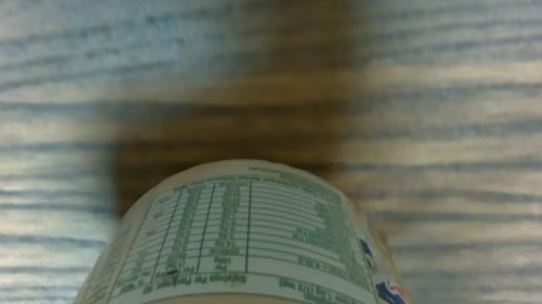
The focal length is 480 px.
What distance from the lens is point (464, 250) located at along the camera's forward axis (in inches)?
4.59

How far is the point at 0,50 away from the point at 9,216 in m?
0.040

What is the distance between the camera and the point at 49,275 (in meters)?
0.118

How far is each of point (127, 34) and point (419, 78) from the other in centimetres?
6.1

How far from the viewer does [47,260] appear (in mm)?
116

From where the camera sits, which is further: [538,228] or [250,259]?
[538,228]

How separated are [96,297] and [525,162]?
93mm

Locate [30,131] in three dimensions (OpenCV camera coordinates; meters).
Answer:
(-0.054, -0.005, 0.104)

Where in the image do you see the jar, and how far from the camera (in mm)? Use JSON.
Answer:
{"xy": [240, 256], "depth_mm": 72}

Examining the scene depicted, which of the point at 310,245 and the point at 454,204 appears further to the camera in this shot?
the point at 454,204

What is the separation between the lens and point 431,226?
114mm

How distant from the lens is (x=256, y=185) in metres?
0.093

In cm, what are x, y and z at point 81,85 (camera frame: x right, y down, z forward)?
(-4.1, -1.4, 10.0)

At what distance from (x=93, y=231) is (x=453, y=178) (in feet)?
0.280

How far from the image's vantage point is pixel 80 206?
0.364ft

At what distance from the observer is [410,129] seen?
0.345 feet

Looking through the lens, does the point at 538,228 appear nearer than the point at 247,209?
No

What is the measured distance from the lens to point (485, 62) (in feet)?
0.328
